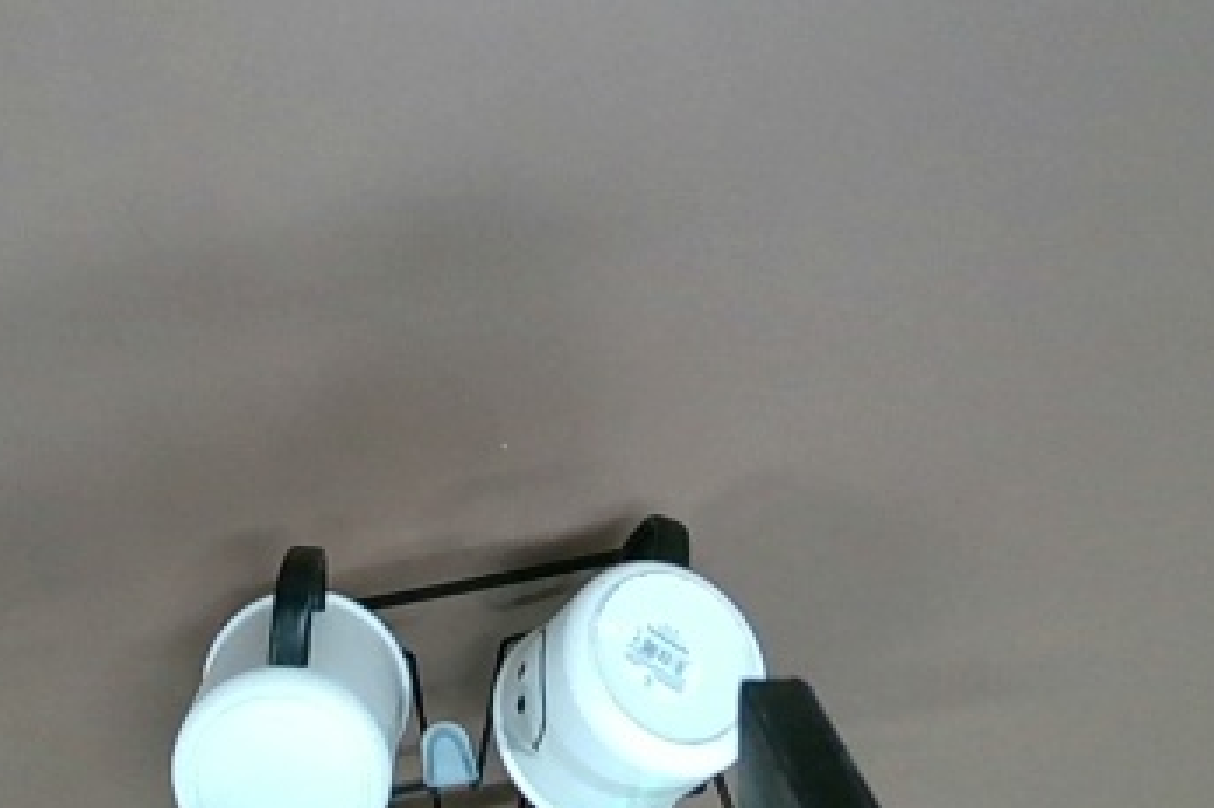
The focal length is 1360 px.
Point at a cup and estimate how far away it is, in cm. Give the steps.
Location: (613, 701)
Edge pixels: (556, 614), (699, 782)
Size in pixels = √((699 - 556)² + (782 - 614)²) = 221 px
Physical size ≈ 8.1 cm
Depth = focal length × physical size / size in pixels = 1360 × 8.1 / 221 = 49.8 cm
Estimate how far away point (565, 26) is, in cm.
62.3
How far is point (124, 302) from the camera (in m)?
0.646
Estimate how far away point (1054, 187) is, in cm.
62.9
